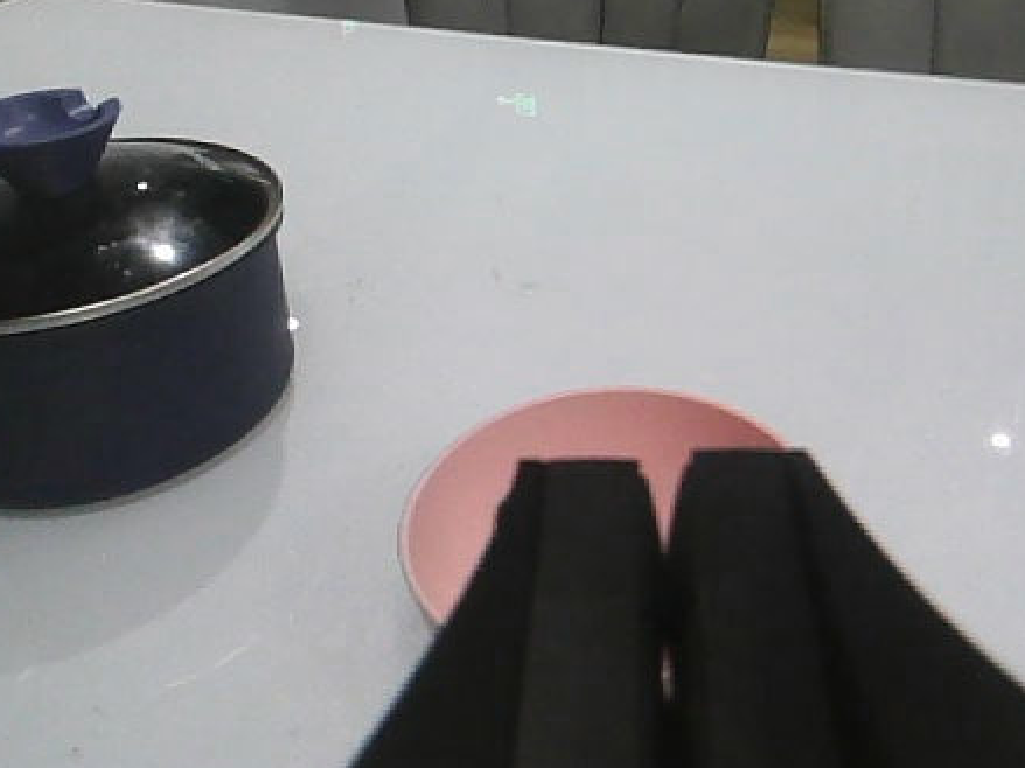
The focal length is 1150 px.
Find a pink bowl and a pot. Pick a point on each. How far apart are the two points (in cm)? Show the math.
Pink bowl: at (652, 428), depth ≈ 42.4 cm
Pot: at (96, 337), depth ≈ 41.3 cm
Difference in the image plane ≈ 20.2 cm
Depth difference = 42.4 − 41.3 = 1.1 cm
Total distance = √(difference in the image plane² + depth difference²) = √(20.2² + 1.1²) = 20.2 cm
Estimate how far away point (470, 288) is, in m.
0.61
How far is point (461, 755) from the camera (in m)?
0.07
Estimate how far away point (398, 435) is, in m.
0.50
